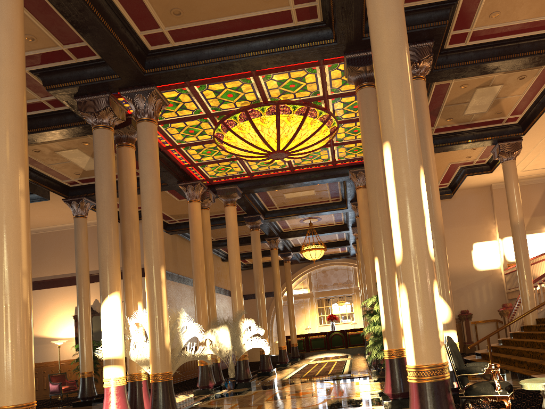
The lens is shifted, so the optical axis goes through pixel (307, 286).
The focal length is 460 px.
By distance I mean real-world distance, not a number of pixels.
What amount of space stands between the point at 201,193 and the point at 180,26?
20.8ft

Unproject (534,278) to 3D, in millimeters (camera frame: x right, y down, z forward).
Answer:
(7202, -263, 14808)

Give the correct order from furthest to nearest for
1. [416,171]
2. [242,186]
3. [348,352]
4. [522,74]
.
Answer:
1. [348,352]
2. [242,186]
3. [522,74]
4. [416,171]

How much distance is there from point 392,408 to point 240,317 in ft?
22.5

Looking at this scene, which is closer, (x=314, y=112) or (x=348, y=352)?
(x=314, y=112)

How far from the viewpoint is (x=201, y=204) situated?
45.3ft

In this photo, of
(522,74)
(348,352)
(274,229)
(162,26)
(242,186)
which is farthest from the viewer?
(348,352)

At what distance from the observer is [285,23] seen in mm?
7319

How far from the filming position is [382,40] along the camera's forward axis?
14.1 ft

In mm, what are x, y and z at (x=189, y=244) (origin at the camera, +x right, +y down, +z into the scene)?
(-5418, -1903, 20832)

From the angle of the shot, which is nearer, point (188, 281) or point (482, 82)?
point (482, 82)

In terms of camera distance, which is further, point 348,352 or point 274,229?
point 348,352

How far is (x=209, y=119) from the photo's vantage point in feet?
33.1

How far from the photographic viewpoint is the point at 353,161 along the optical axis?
1351 cm

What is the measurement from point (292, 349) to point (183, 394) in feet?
39.0

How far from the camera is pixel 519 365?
9.41m

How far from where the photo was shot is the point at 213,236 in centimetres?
2102

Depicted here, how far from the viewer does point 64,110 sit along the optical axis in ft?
29.9

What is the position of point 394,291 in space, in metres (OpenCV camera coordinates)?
(1.38, 0.07, 7.47)

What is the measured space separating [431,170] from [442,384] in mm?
4624

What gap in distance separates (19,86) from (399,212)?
4.13 meters

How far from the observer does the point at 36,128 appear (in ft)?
30.5

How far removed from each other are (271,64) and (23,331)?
227 inches
